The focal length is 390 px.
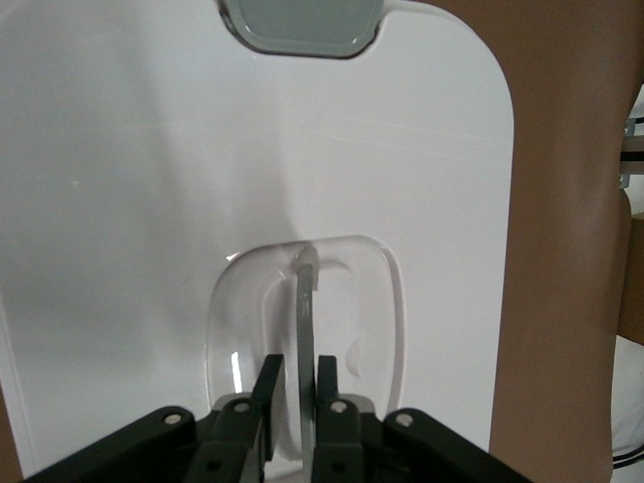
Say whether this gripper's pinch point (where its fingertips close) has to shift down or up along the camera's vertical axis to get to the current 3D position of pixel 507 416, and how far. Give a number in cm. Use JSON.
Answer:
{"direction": "down", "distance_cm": 14.7}

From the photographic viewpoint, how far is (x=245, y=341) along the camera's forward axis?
0.176 metres

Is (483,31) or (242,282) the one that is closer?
(242,282)

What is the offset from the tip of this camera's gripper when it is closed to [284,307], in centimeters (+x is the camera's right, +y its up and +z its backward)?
(-0.8, 3.5, -1.0)

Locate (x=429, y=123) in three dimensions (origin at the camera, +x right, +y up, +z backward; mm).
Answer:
(48, 57, -181)

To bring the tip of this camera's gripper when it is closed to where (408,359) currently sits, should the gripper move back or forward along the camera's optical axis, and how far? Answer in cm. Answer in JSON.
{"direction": "forward", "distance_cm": 4.6}

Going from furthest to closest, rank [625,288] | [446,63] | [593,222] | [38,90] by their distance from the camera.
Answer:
[625,288]
[593,222]
[446,63]
[38,90]

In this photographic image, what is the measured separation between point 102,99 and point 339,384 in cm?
16.3

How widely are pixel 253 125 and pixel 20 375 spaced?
0.416ft

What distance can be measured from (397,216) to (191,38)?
0.373ft

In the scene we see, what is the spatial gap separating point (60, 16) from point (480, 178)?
185 millimetres

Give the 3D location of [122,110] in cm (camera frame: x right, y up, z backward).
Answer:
(-7.2, 4.8, -13.7)

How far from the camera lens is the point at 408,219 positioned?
19.0cm

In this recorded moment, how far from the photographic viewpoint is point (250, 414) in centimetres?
11.6

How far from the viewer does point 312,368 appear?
151 mm

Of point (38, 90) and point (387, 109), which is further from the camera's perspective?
point (387, 109)

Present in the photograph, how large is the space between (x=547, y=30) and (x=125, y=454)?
18.58 inches

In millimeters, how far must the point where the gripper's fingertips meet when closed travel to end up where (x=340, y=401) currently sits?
47

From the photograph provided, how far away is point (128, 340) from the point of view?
0.156m

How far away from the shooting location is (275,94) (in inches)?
6.06

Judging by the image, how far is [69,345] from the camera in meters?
0.147

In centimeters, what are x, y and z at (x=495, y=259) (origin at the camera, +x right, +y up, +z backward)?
(9.4, -0.7, -21.5)

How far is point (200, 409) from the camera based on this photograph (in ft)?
0.576

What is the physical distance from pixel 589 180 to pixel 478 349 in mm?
317

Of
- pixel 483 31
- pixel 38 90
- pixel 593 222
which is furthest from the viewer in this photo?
pixel 593 222

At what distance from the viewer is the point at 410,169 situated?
184 millimetres
